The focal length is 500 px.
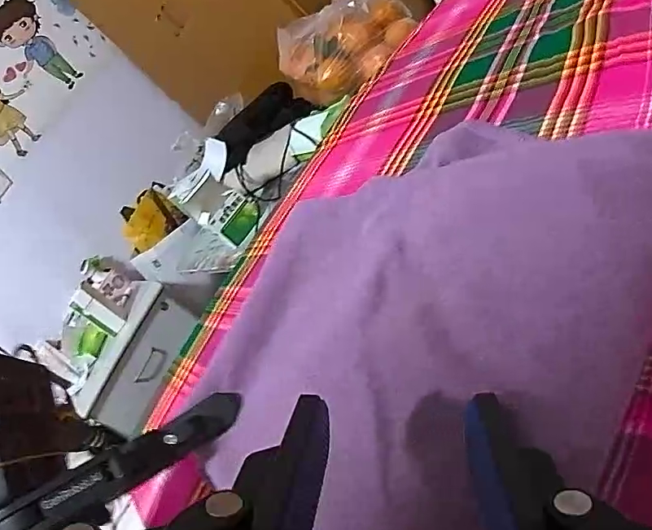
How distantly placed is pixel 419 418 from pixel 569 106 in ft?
0.665

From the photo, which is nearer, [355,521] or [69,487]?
[355,521]

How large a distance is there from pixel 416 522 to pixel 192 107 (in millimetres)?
1809

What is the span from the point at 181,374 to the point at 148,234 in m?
1.162

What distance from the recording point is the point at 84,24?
61.59 inches

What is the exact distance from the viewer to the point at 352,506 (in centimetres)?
15.7

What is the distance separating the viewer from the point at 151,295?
4.160ft

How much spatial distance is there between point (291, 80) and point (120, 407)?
35.56 inches

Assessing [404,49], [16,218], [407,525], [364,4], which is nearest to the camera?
[407,525]

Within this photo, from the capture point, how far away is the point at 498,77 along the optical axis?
1.107 feet

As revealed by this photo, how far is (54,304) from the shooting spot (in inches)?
59.30

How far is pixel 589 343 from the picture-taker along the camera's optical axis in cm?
13.6

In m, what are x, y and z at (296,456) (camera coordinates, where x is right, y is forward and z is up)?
(-0.007, 0.097, -0.039)

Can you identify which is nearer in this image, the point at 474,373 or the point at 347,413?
the point at 474,373

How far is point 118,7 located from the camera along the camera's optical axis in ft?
4.630

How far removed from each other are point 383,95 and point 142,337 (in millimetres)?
980

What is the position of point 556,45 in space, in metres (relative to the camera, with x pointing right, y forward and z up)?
(0.160, 0.305, 0.160)

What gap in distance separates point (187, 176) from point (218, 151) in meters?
0.142

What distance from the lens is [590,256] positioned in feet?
0.495

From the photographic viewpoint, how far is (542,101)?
27.7 cm

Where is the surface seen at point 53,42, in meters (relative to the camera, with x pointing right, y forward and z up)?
(-1.027, 1.505, 0.803)

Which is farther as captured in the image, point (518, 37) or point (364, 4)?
point (364, 4)

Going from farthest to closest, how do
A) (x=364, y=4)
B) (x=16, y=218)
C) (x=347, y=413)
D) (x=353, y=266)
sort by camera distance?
(x=16, y=218)
(x=364, y=4)
(x=353, y=266)
(x=347, y=413)
